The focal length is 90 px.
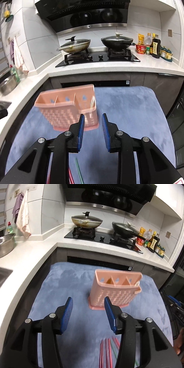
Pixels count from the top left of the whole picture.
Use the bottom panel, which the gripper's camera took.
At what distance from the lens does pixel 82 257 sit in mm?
693

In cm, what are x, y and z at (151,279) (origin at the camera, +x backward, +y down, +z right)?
(-54.3, 2.3, 44.4)

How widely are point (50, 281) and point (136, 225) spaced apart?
4.082ft

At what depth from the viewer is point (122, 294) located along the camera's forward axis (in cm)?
26.9

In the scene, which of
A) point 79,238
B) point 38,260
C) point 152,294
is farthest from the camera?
point 79,238

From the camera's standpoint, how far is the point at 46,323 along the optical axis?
61 millimetres

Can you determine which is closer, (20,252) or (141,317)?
(141,317)

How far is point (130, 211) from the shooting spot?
76.8cm

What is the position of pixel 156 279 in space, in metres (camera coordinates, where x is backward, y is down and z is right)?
(-0.839, 0.045, 0.779)

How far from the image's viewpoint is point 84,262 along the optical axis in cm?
72.5

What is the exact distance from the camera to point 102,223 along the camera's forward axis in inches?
39.03

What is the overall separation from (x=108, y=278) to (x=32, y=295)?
15.23 inches

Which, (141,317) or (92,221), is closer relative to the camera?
(141,317)

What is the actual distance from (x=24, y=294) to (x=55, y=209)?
796 millimetres

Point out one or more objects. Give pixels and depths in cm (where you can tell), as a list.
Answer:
- steel bowl (1,247)
- blue mat (73,283): 40.0 cm
- white counter (21,263): 34.7 cm
- pink plastic utensil holder (114,290): 24.5 cm
- white spoon handle (137,283)

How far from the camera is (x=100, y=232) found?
99.4 centimetres

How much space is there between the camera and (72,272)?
446mm

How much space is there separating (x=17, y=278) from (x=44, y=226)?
0.50m
